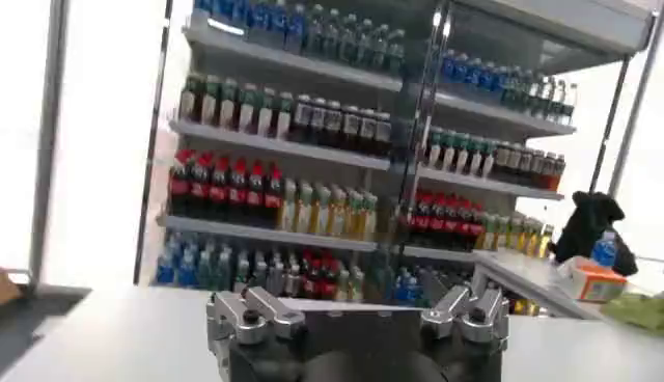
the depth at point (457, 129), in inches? It's roughly 73.1 in from the lens.
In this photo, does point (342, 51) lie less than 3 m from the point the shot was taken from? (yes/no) Yes
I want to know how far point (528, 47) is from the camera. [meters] 1.805 m.
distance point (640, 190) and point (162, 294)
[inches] About 126.1 in.
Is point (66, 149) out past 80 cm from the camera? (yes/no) Yes
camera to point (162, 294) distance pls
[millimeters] Somewhere near 591 mm.
